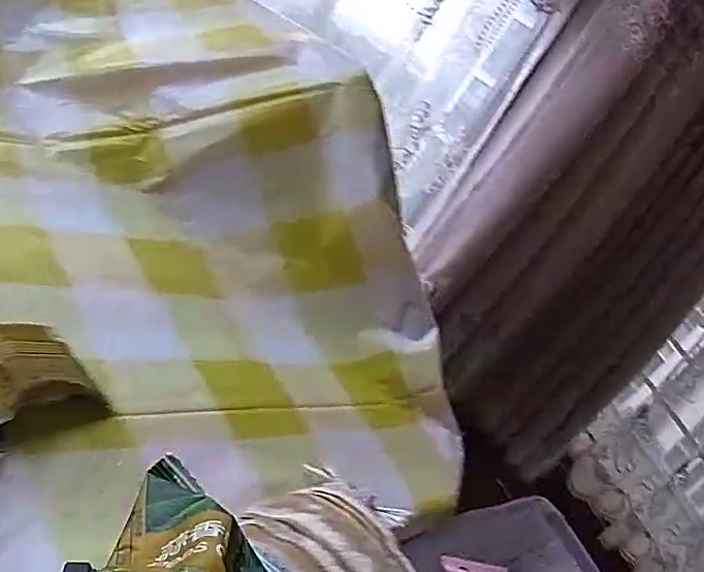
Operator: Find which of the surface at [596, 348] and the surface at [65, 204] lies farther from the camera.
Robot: The surface at [596, 348].
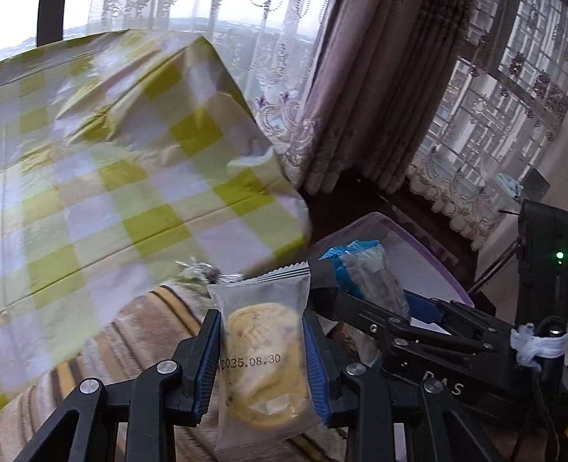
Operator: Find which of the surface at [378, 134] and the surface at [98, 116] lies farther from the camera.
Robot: The surface at [378, 134].
